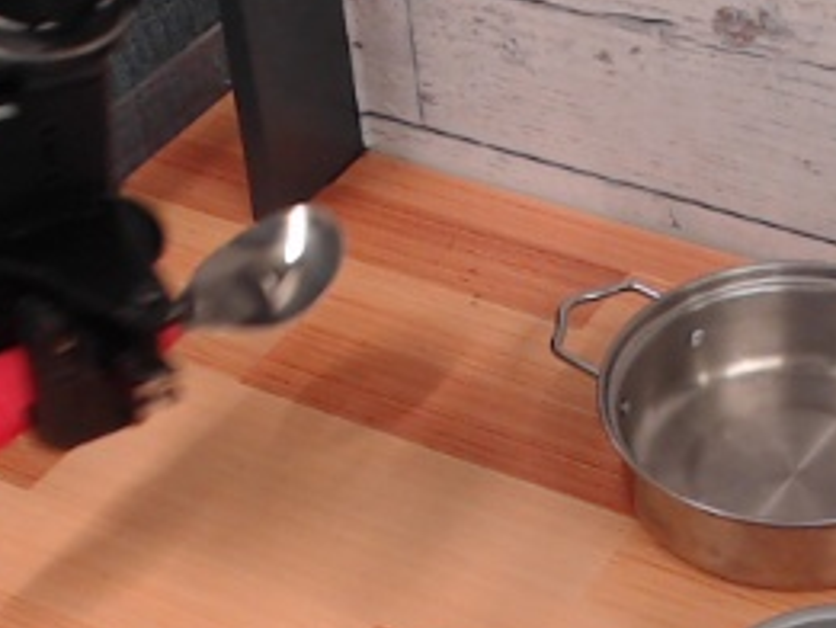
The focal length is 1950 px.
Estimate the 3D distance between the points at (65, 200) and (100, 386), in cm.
5.1
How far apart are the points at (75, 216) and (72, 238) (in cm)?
0.8
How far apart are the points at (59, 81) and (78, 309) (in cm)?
5.0
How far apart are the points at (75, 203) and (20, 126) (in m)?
0.025
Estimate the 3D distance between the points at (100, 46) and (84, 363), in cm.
7.4
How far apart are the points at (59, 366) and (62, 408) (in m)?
0.014
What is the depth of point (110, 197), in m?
0.425
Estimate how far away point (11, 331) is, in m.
0.470
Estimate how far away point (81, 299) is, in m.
0.421
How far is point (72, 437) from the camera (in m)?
0.459
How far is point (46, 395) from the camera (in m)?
0.436
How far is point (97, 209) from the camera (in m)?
0.423
